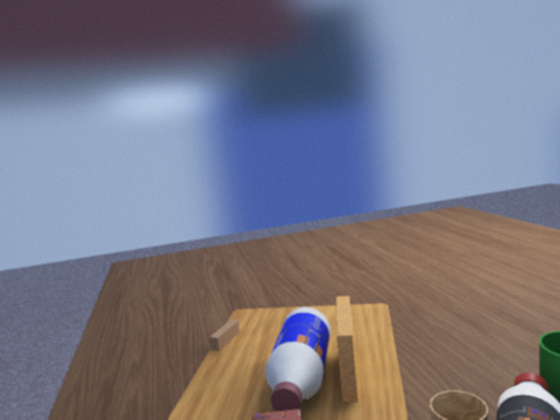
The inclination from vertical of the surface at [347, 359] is 0°.
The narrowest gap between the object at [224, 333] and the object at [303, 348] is 4 inches.
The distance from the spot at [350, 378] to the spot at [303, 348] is 2 inches.
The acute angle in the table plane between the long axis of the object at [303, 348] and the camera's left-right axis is 79°.
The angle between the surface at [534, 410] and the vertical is 82°.
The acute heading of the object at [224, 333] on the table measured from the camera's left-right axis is 66°.
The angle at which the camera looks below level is 11°.
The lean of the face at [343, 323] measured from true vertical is 90°.
